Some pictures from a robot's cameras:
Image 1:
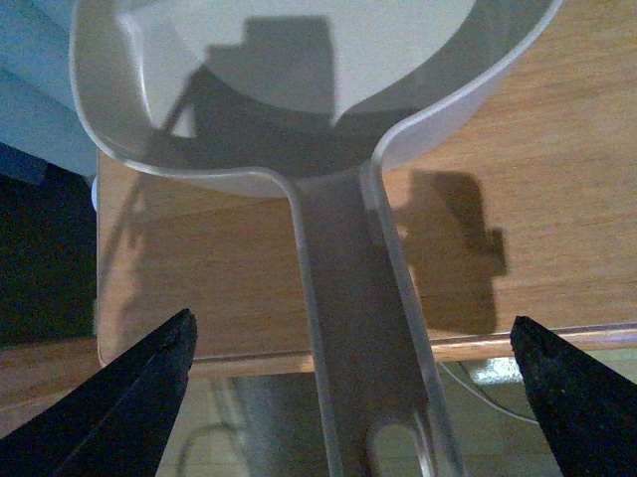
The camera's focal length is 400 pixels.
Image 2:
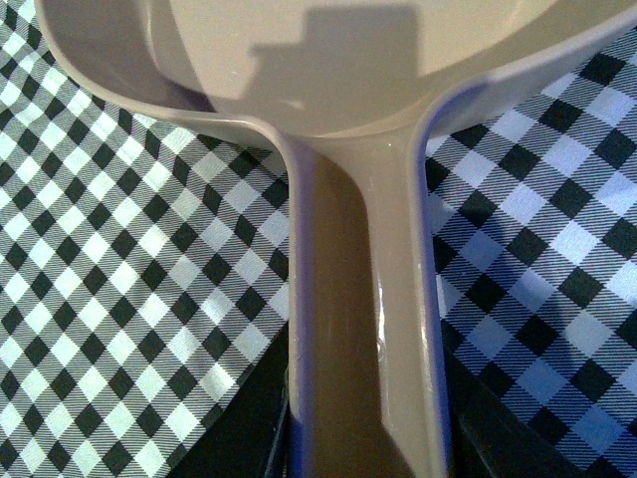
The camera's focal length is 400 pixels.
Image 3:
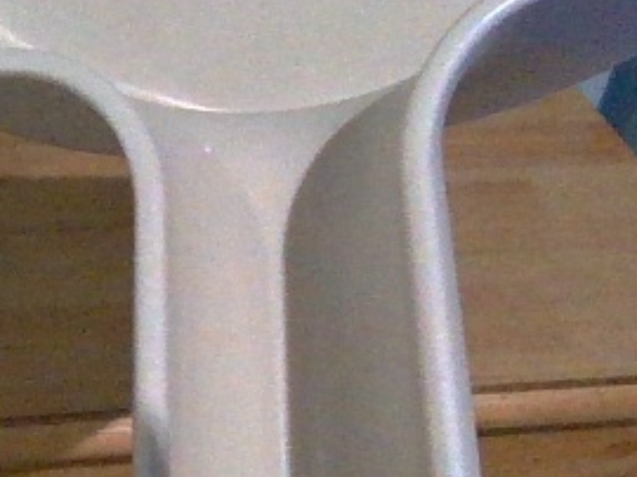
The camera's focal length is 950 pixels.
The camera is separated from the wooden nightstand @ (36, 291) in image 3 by forty-eight centimetres.
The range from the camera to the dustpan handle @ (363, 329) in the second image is nine centimetres.
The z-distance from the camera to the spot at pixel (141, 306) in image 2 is seventeen centimetres.
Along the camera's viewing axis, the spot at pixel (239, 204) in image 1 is twenty-one centimetres out.
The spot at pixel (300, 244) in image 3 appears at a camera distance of ten centimetres.
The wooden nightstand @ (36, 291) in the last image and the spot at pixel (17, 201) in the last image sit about nine centimetres from each other.
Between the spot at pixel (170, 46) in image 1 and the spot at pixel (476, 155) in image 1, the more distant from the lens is the spot at pixel (170, 46) in image 1.
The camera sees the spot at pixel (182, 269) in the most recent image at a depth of nine centimetres.
